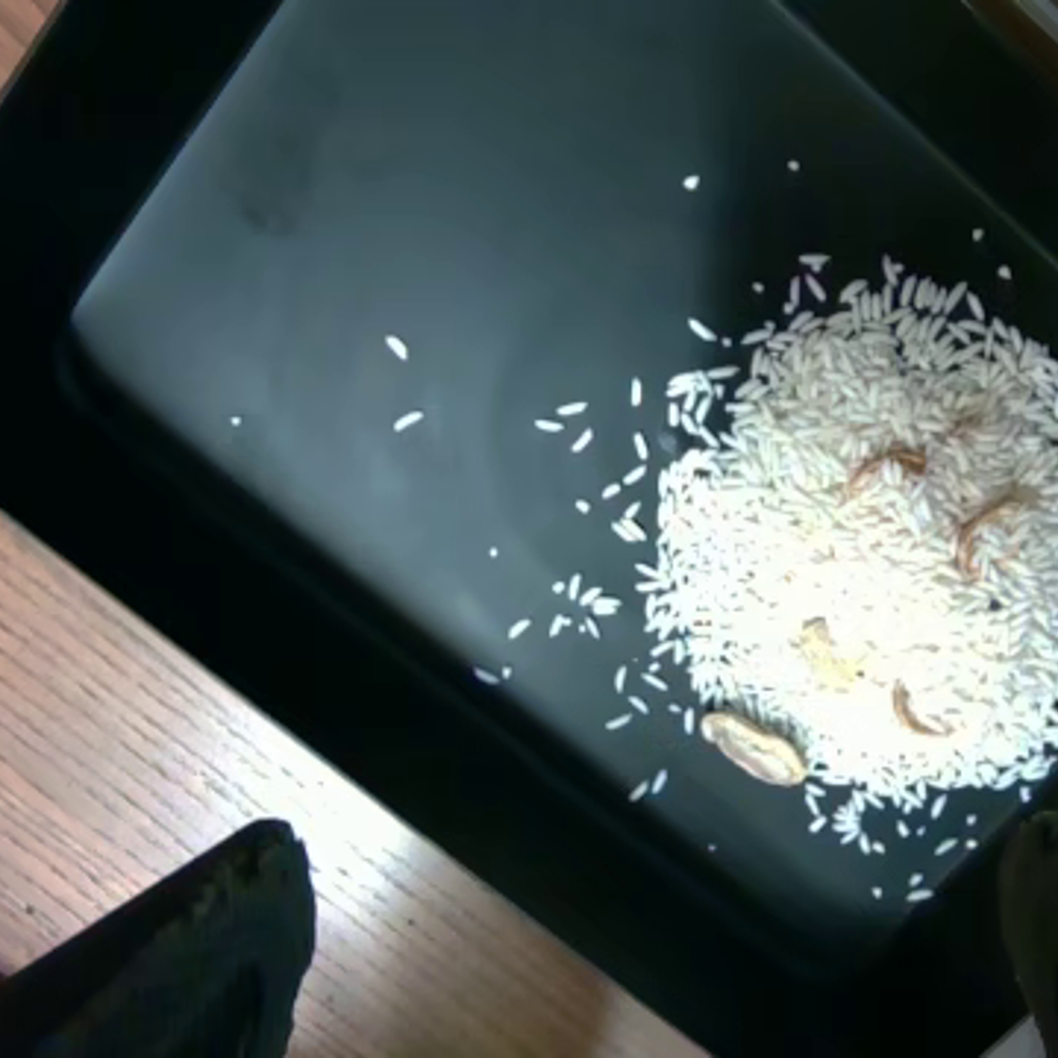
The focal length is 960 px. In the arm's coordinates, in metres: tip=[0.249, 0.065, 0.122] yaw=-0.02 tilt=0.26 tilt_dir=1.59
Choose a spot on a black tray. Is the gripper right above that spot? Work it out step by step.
Black tray: at (418, 192)
Going straight down, the gripper lands at: (653, 569)
Error right in the picture ≈ -0.052 m
Error up in the picture ≈ 0.083 m
Picture right, in the arm's axes = (cos(yaw), sin(yaw)) = (cos(-0.02), sin(-0.02)) = (1.000, -0.020)
Picture up, in the arm's axes = (-sin(yaw), cos(yaw)) = (0.020, 1.000)
Move = error right × picture right + error up × picture up = -0.052 × (1.000, -0.020) + 0.083 × (0.020, 1.000) = (-0.050, 0.084) m
Target = tip + move = (0.249, 0.065) + (-0.050, 0.084) = (0.199, 0.149) m
Distance to move = √((-0.050)² + 0.084²) = 0.098 m
Lined up (within 0.02 m)? 0.098 ≥ 0.02, so no
